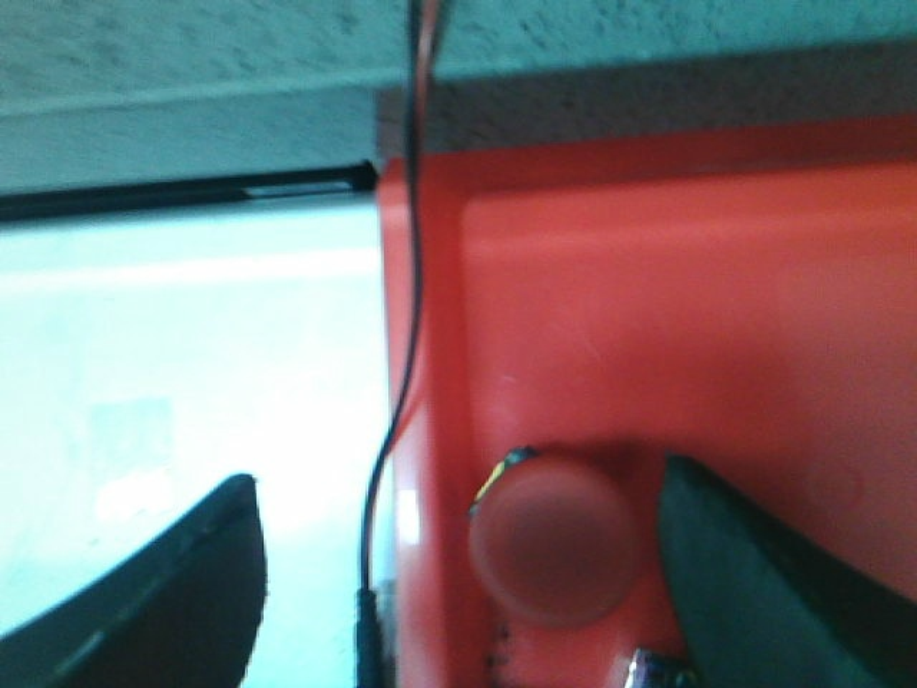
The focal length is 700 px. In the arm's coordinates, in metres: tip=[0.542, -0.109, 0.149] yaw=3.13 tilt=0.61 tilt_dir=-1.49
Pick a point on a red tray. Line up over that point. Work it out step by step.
Red tray: at (698, 294)
Where the gripper would land: (484, 516)
Error right in the picture ≈ 0.071 m
Error up in the picture ≈ 0.070 m
Picture right, in the arm's axes = (cos(yaw), sin(yaw)) = (cos(3.13), sin(3.13)) = (-1.000, 0.012)
Picture up, in the arm's axes = (-sin(yaw), cos(yaw)) = (-0.012, -1.000)
Move = error right × picture right + error up × picture up = 0.071 × (-1.000, 0.012) + 0.070 × (-0.012, -1.000) = (-0.072, -0.069) m
Target = tip + move = (0.542, -0.109) + (-0.072, -0.069) = (0.470, -0.178) m
Distance to move = √((-0.072)² + (-0.069)²) = 0.100 m
Lined up before moving (within 0.02 m)? 0.100 ≥ 0.02, so no
